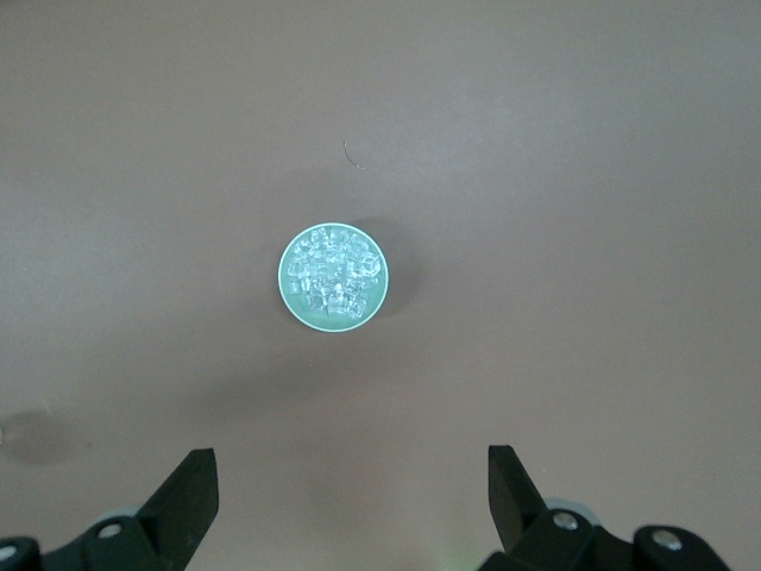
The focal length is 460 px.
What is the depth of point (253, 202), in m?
0.597
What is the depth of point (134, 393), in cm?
64.1
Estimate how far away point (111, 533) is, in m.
0.101
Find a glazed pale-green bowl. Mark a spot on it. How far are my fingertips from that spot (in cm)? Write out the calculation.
Where the fingertips would meet: at (352, 455), depth: about 16.4 cm
Glazed pale-green bowl: at (289, 297), depth: about 57.1 cm
Forward = object depth - fingertip depth = 57.1 - 16.4 = 40.7 cm
Right of the fingertips: about -10.5 cm
Down from the fingertips: about -4.7 cm
Distance = sqrt(forward^2 + right^2 + down^2) = sqrt(40.7^2 + (-10.5)^2 + (-4.7)^2) = 42.3 cm
